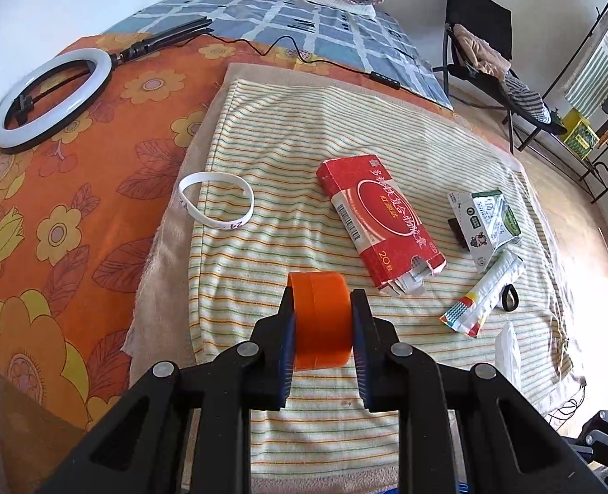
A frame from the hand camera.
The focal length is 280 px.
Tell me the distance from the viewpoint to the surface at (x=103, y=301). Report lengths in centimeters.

About 19 cm.

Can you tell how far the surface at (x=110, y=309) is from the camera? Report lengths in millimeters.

185 mm, roughly.

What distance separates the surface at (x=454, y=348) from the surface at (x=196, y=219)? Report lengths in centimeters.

Approximately 27 cm.

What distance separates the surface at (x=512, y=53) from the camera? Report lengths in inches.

Maybe 42 in.

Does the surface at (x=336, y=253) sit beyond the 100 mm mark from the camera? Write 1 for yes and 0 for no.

1

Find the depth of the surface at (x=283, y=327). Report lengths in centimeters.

That's 9 cm.

